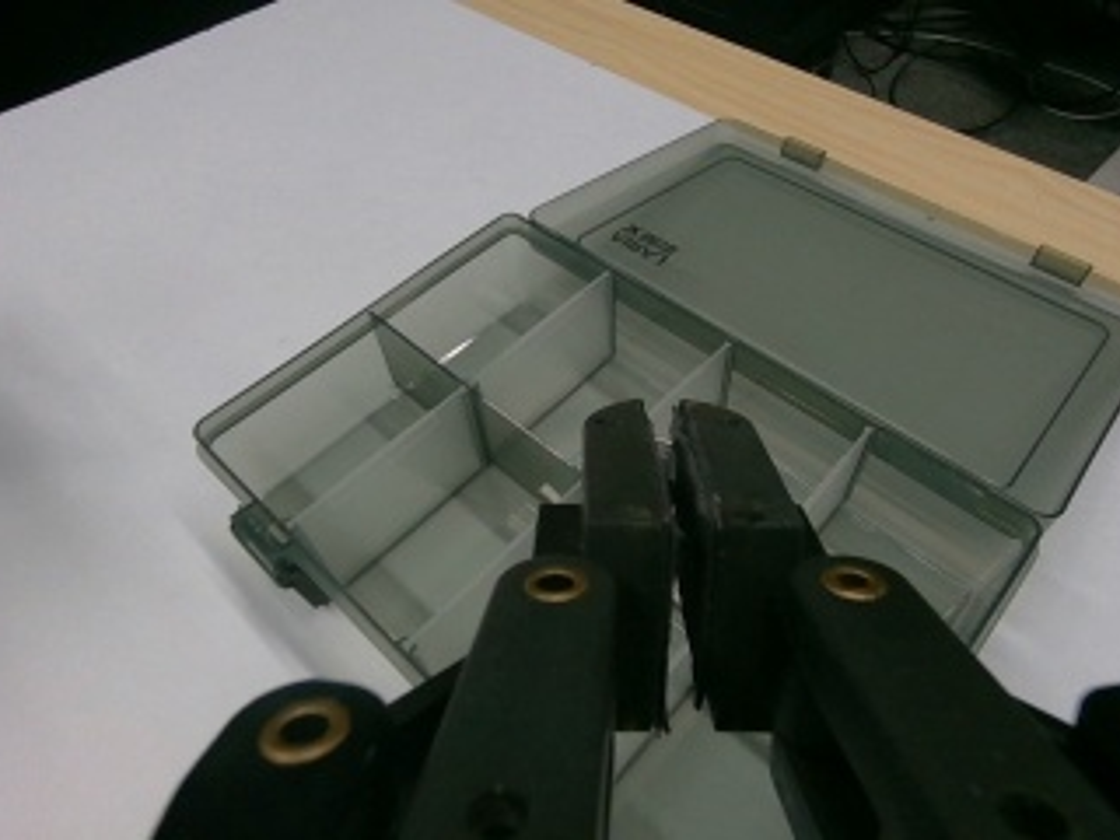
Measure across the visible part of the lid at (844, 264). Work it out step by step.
Real size ≈ 20.0 cm
Endpoints: (652, 155), (1111, 416)
Size in pixels = √((1111 − 652)² + (416 − 155)²) = 528 px
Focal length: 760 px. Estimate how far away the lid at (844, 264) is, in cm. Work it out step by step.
Distance = focal length × real size ÷ size in pixels = 760 × 20.0 ÷ 528 = 28.8 cm
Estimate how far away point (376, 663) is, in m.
0.216
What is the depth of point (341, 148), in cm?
37.2
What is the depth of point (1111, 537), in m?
0.232
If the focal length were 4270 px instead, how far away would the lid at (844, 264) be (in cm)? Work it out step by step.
Distance = focal length × real size ÷ size in pixels = 4270 × 20.0 ÷ 528 = 161.7 cm
